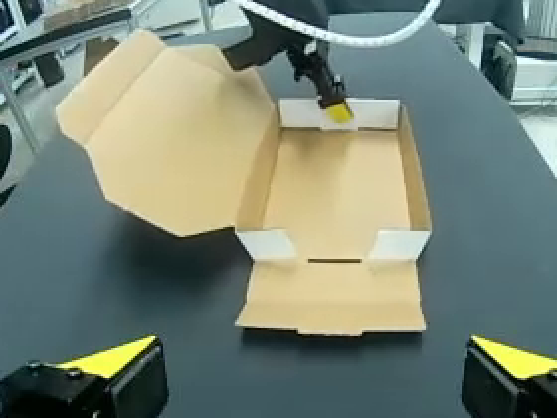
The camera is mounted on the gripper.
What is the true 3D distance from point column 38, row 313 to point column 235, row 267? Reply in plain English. That's roughly 21.4 cm.
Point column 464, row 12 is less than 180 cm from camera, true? Yes.
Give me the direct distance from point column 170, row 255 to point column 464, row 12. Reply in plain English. It comes to 127.2 cm.
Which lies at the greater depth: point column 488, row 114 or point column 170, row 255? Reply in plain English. Point column 488, row 114, by depth.
